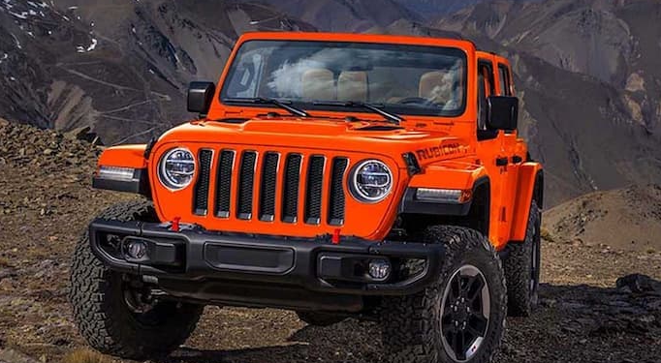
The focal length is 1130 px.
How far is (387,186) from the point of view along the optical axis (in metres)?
7.45

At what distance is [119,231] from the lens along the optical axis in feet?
25.3

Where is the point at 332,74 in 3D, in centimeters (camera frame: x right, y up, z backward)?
(2, 88, -934)

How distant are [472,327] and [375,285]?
1.18 meters

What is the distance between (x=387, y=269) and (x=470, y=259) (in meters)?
0.78

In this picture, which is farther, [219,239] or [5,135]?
[5,135]

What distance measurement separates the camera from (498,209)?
32.7ft

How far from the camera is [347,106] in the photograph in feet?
29.5

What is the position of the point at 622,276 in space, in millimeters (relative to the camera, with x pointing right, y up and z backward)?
(4161, -1353, -16116)

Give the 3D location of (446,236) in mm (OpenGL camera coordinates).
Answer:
(771, -368, -7532)

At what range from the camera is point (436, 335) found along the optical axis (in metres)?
7.46

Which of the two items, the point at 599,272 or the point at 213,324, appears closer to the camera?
the point at 213,324

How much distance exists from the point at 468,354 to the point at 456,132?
1.91 meters

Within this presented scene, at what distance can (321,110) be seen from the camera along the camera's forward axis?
29.5 ft

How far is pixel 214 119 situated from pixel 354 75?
1.20m

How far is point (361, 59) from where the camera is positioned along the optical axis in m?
9.38

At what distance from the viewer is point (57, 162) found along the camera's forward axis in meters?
22.3

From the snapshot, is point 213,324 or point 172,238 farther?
point 213,324

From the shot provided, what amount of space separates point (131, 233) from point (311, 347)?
2.51 meters

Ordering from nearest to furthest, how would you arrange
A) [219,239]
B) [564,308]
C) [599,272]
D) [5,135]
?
[219,239] < [564,308] < [599,272] < [5,135]

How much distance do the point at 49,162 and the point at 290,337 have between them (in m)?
13.3

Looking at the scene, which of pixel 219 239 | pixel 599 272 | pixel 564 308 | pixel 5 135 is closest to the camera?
pixel 219 239

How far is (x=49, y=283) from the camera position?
39.3 ft
